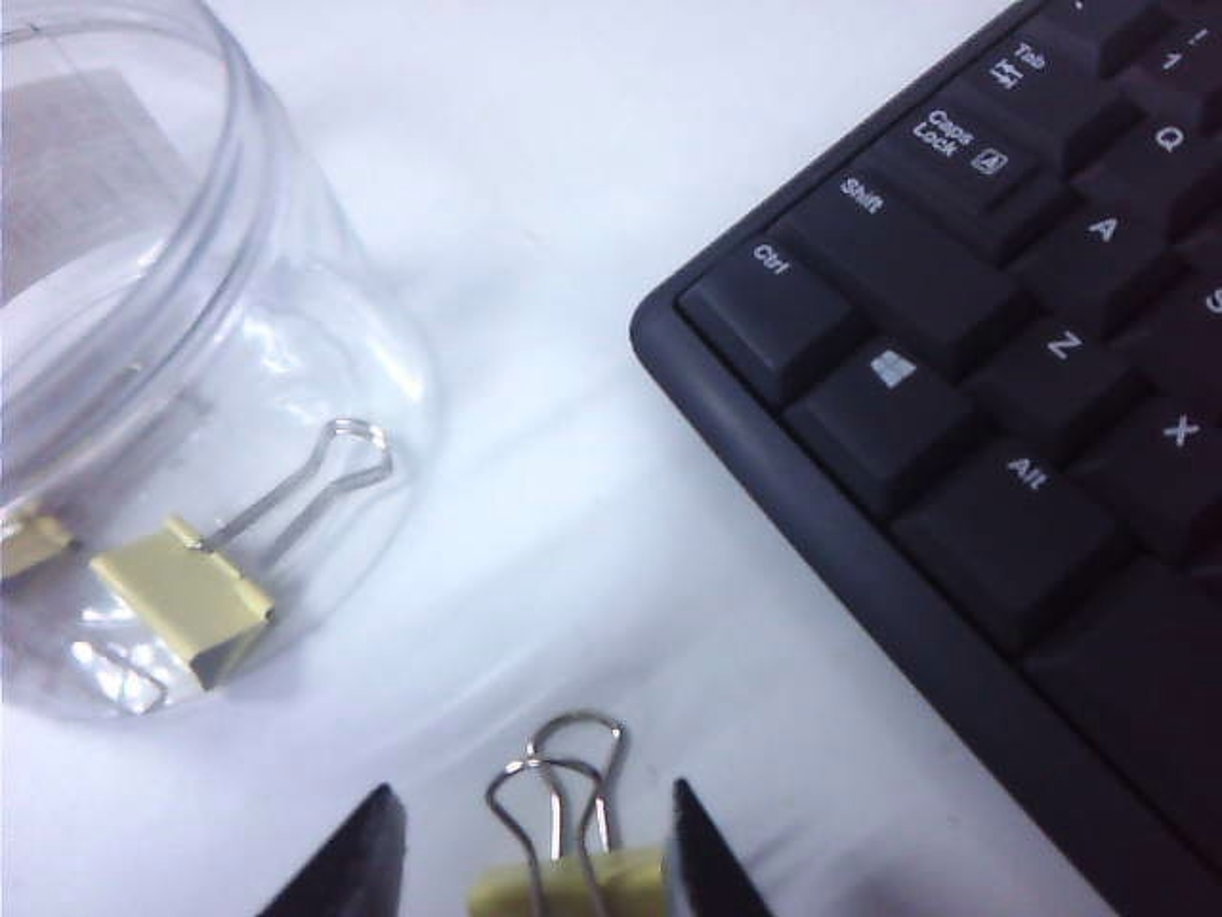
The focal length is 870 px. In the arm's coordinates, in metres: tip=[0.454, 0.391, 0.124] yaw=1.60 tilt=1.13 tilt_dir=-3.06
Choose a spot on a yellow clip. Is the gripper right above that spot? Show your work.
Yellow clip: at (188, 593)
Going straight down, the gripper lands at: (582, 845)
Gap right in the image ≈ -0.068 m
Gap up in the image ≈ 0.037 m
Image right, in the arm's axes = (cos(yaw), sin(yaw)) = (cos(1.60), sin(1.60)) = (-0.029, 1.000)
Image up, in the arm's axes = (-sin(yaw), cos(yaw)) = (-1.000, -0.029)
Move = gap right × image right + gap up × image up = -0.068 × (-0.029, 1.000) + 0.037 × (-1.000, -0.029) = (-0.035, -0.069) m
Goal = tip + move = (0.454, 0.391) + (-0.035, -0.069) = (0.419, 0.322) m
Distance to move = √((-0.035)² + (-0.069)²) = 0.077 m
Lined up (within 0.02 m)? 0.077 ≥ 0.02, so no
